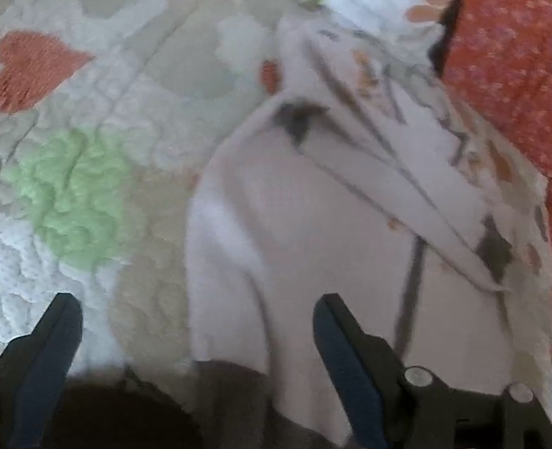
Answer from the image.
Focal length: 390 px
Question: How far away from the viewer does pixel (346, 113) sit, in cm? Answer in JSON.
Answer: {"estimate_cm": 42.5}

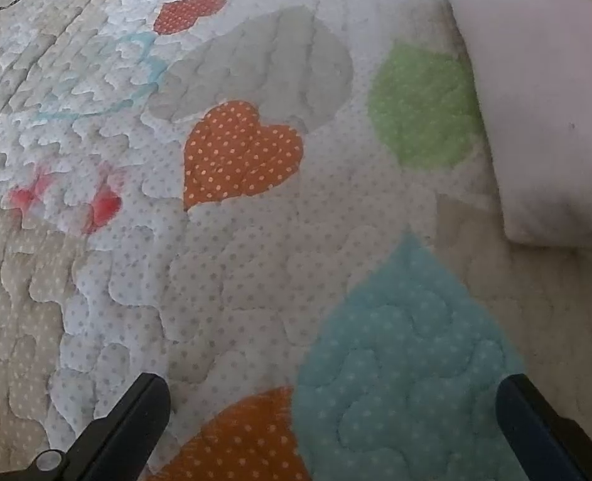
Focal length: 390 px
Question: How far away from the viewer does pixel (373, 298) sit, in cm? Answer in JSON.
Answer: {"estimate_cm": 12.7}

